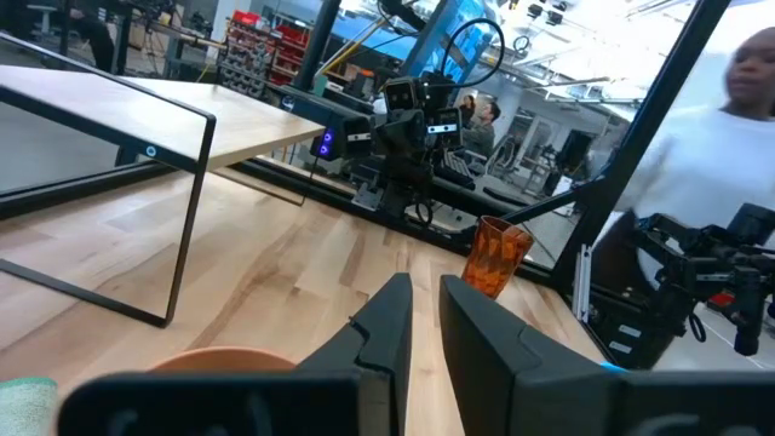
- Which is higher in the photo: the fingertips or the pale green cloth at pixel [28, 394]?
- The fingertips.
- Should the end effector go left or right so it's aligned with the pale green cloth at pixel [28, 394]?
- Left.
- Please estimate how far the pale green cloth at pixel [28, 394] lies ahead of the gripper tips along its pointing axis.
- 8.2 cm.
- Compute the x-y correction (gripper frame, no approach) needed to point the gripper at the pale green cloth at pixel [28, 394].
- Left 22.2 cm, then down 11.6 cm.
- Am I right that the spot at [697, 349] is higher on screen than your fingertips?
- No.
